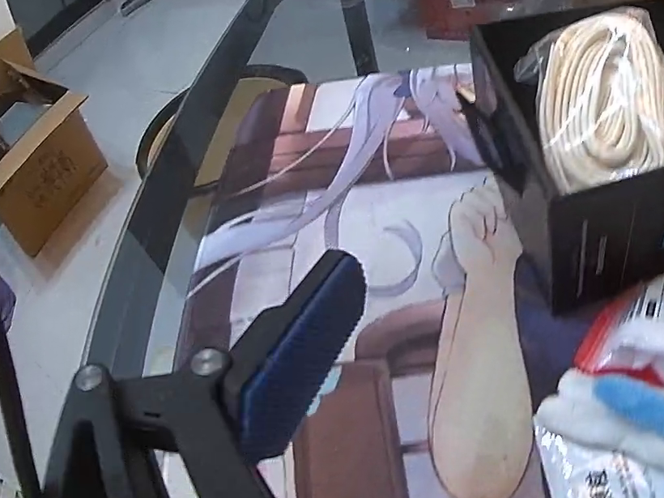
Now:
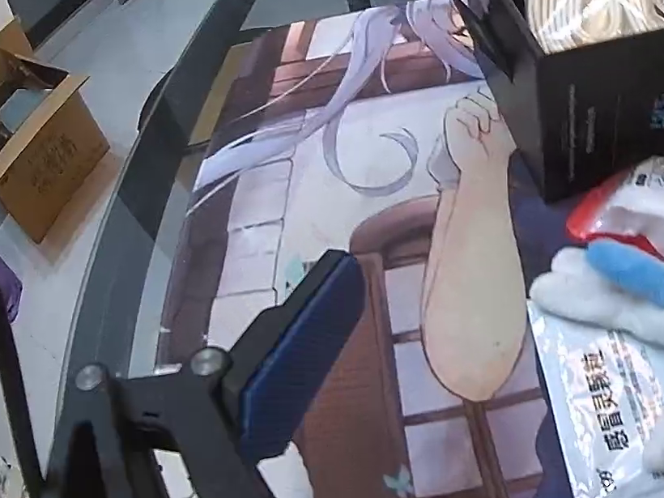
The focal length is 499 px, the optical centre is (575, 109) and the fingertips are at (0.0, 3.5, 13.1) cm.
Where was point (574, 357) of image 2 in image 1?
[578, 474]
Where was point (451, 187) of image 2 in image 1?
[457, 292]
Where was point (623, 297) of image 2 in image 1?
[628, 426]
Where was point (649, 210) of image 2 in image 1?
[657, 348]
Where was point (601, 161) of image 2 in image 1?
[610, 280]
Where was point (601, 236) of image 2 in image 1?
[609, 371]
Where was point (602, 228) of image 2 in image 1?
[610, 362]
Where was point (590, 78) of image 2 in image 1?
[603, 208]
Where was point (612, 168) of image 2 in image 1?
[621, 285]
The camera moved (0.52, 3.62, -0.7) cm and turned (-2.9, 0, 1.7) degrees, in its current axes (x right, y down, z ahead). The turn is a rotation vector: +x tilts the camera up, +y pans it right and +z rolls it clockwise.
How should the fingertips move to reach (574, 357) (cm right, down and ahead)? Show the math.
In image 1: (578, 474)
Lens distortion: too large to triangulate
Estimated depth ≈ 15.1 cm
Right of the camera ≈ 0.0 cm
Down from the camera ≈ 8.3 cm
Offset = (right, down, depth) - fingertips = (0.0, 8.3, 15.1) - (0.0, 3.5, 13.1) = (0.0, 4.8, 2.0) cm
Between the fingers? no
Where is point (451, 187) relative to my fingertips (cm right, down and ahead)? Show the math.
In image 1: (457, 292)
Lens distortion: too large to triangulate
Estimated depth ≈ 21.1 cm
Right of the camera ≈ -5.4 cm
Down from the camera ≈ 3.4 cm
Offset = (right, down, depth) - fingertips = (-5.4, 3.4, 21.1) - (0.0, 3.5, 13.1) = (-5.4, -0.1, 8.0) cm
Between the fingers? no
